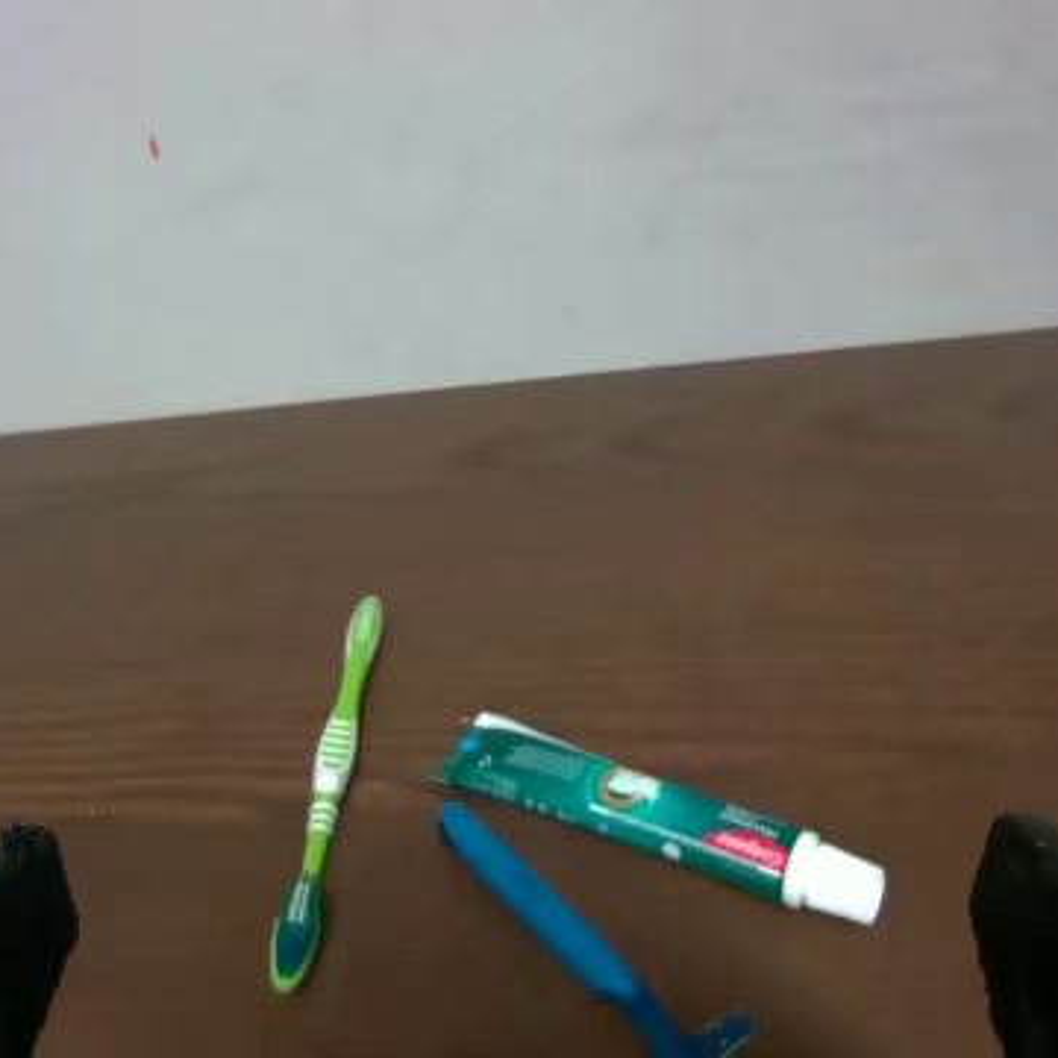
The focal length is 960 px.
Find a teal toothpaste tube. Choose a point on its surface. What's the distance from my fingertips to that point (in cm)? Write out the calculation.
Where the fingertips would meet: at (488, 868), depth ≈ 9.5 cm
Teal toothpaste tube: at (512, 765), depth ≈ 31.5 cm
Ahead = object depth - fingertip depth = 31.5 - 9.5 = 22.0 cm
Right of the fingertips ≈ 0.6 cm
Down from the fingertips ≈ 4.4 cm
Straight-line distance = √(ahead² + right² + down²) = √(22.0² + 0.6² + 4.4²) = 22.4 cm
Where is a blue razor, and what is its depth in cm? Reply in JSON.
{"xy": [527, 894], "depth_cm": 26.8}
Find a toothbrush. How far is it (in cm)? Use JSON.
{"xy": [298, 924], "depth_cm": 27.5}
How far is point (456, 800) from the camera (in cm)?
32.0
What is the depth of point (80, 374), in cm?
60.8
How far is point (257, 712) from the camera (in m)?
0.369
